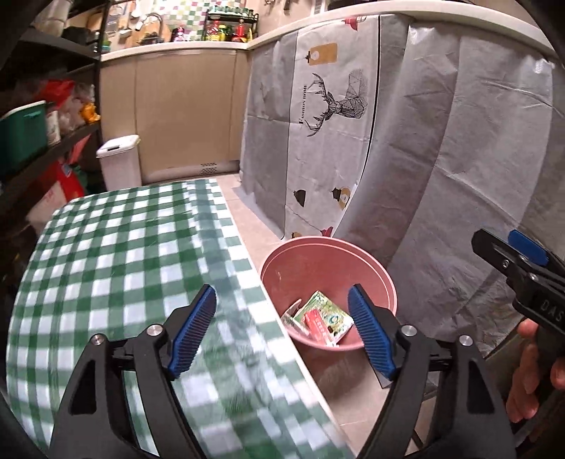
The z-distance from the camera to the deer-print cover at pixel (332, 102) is 47.2 centimetres.
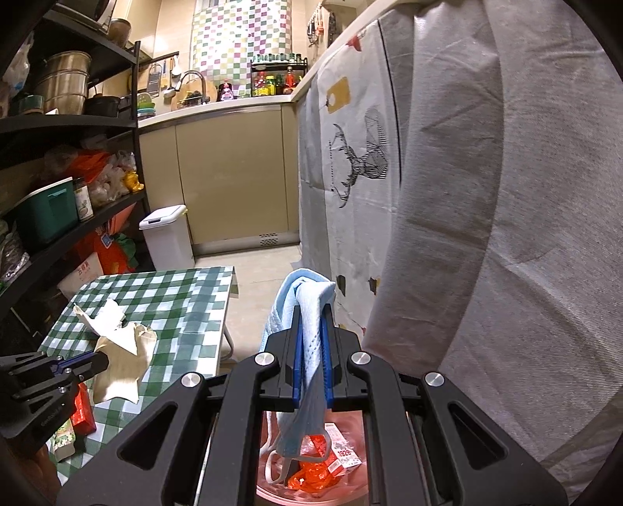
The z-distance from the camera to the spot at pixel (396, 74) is 24.5 centimetres.
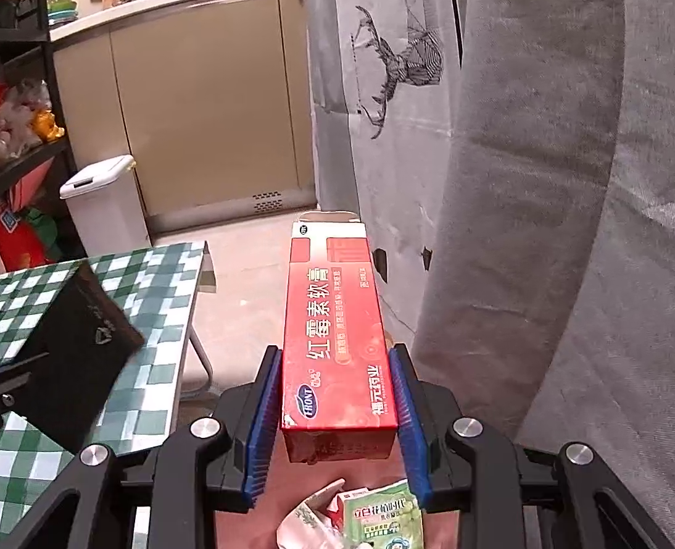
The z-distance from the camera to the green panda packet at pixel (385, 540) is 33.9 centimetres.
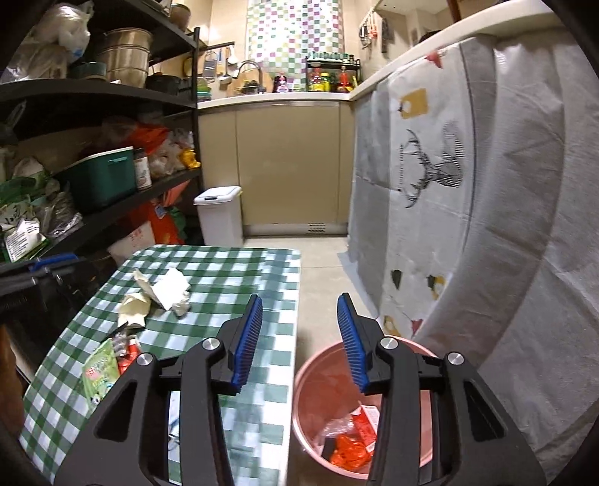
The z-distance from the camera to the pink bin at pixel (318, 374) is 33.4 centimetres.
